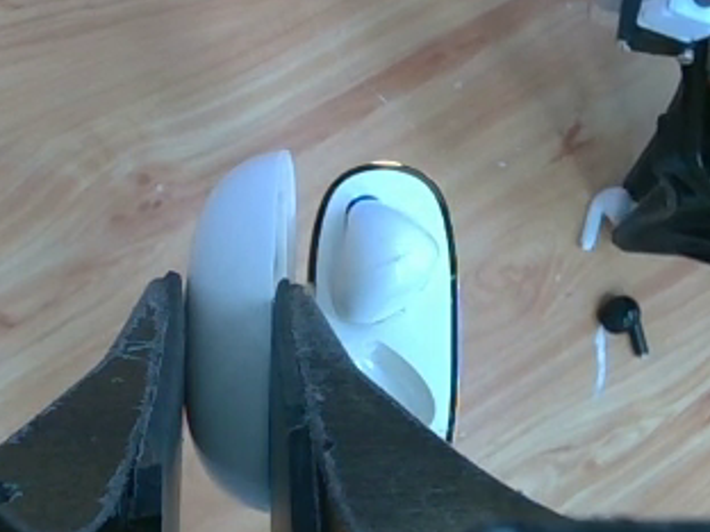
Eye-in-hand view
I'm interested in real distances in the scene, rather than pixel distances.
Measured point to point, pixel (385, 139) and pixel (246, 237) are 11.6 inches apart.
The camera is separated from pixel (385, 139) by 16.8 inches.
The camera's distance to pixel (283, 264) comes out to 5.5 inches.
The distance from pixel (283, 264) to pixel (592, 401) is 13.6 inches.
Measured from the camera, pixel (335, 64) is 16.5 inches away.
